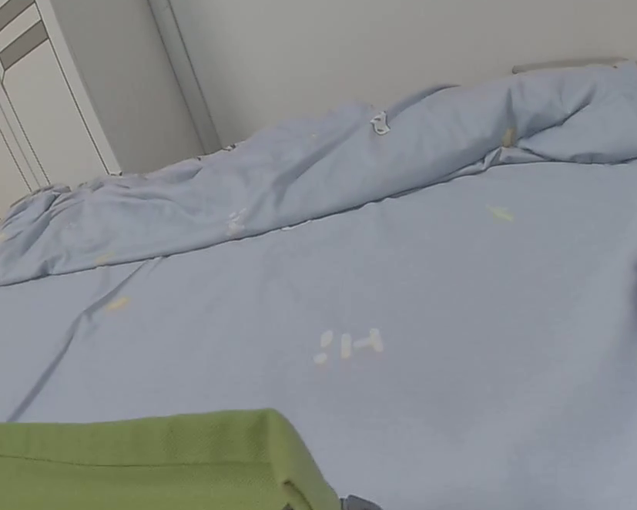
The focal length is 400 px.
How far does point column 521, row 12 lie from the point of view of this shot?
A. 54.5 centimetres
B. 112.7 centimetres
B.
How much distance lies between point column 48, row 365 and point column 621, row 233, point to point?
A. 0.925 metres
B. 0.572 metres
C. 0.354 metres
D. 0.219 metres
B.
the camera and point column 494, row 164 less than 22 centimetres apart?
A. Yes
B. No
B.
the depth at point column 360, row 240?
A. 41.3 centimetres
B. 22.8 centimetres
A.
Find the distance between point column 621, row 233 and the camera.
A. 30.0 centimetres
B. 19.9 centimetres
A.
